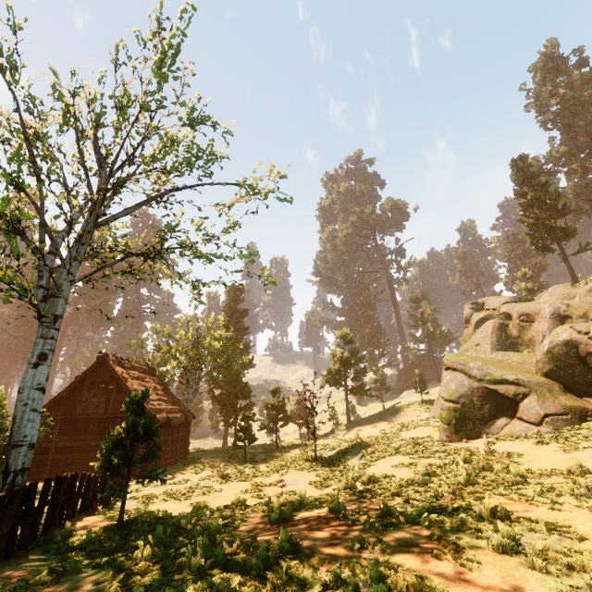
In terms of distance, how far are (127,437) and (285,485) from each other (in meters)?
9.79

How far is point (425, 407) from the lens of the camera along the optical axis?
3200cm

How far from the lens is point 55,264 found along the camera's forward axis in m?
63.6

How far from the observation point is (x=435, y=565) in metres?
4.85

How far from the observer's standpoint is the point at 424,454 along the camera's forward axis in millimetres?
14211

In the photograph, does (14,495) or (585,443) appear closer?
(14,495)

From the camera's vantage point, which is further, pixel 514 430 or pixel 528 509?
pixel 514 430

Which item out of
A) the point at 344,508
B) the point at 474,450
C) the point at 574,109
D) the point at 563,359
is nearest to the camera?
the point at 344,508

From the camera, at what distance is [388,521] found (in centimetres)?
673

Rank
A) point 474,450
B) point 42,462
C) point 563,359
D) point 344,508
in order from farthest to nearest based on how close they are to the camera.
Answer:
point 42,462 → point 563,359 → point 474,450 → point 344,508

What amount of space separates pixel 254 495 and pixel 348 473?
15.5ft

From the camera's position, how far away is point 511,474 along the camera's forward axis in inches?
342

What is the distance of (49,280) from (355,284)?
2614 inches

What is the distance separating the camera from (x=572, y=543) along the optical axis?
5.17m

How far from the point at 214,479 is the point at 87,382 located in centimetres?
1185

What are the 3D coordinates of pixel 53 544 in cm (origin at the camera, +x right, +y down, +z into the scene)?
(-586, 599, 714)

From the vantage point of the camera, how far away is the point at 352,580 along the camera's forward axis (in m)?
4.18

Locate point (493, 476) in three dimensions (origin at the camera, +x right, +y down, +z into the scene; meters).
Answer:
(6.17, 5.65, 9.24)

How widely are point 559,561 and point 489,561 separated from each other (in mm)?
970

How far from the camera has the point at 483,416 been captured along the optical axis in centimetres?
1638

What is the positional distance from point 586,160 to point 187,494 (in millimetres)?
59383

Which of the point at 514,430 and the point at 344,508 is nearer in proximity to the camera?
the point at 344,508

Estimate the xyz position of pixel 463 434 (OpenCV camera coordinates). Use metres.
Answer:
(9.34, 7.69, 16.47)
